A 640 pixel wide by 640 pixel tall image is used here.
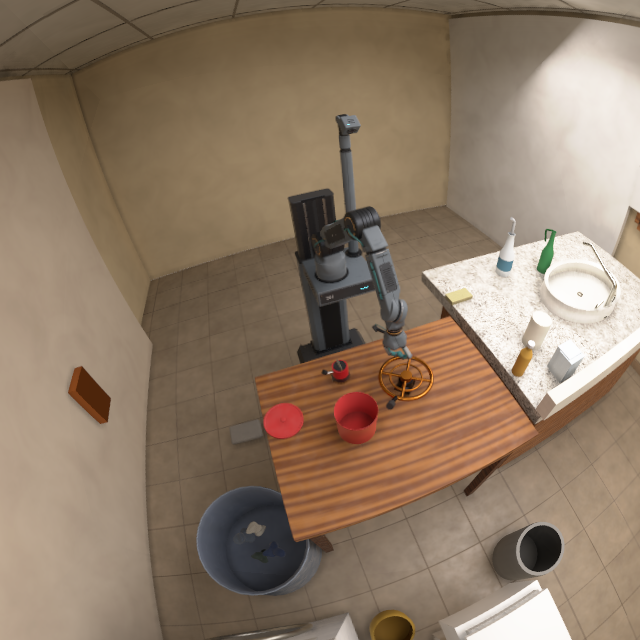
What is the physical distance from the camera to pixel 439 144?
3507 millimetres

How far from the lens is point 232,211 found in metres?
3.415

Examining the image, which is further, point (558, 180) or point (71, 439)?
point (558, 180)

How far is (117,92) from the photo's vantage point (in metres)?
2.161

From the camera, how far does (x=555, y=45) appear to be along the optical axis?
57.50 inches

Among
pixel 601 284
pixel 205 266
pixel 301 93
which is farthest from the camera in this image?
pixel 205 266

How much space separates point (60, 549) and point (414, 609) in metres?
1.685

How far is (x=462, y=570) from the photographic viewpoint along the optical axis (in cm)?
124.8

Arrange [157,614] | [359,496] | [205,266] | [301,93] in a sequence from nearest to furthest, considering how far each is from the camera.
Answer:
[359,496]
[157,614]
[301,93]
[205,266]

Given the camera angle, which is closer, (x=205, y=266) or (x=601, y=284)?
(x=601, y=284)

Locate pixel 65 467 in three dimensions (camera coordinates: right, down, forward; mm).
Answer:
(-1210, 701, 1103)

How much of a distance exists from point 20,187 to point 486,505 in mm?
3160

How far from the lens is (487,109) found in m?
2.615

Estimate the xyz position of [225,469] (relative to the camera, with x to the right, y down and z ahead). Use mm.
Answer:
(-602, 953, 1868)

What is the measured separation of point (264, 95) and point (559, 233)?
3.129m

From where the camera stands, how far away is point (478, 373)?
1224 millimetres

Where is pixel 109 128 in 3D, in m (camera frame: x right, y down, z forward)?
(-2.087, -1.898, 2.363)

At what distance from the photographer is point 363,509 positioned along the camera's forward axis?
0.912m

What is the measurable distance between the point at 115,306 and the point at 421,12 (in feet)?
13.936

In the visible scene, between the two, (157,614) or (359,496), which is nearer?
(359,496)

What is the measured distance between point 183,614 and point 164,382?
1.776 m

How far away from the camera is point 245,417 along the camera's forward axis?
2.144m

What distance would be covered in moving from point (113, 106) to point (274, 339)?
2.801 meters
